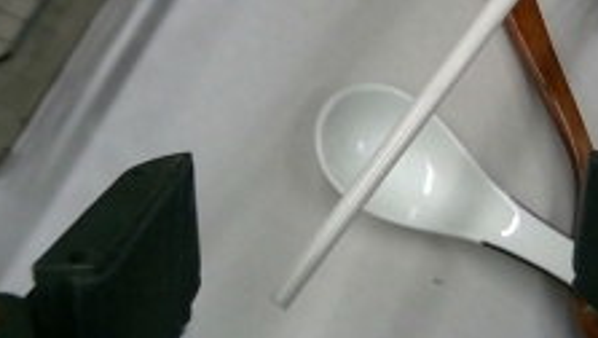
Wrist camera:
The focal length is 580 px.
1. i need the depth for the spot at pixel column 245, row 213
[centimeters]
20.7 centimeters
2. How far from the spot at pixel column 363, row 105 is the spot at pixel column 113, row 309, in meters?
0.139 meters
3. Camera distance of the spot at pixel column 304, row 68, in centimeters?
22.0 centimeters
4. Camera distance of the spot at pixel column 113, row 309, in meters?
0.069 meters
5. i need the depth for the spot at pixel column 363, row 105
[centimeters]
19.5 centimeters
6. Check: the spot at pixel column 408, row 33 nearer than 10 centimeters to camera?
No
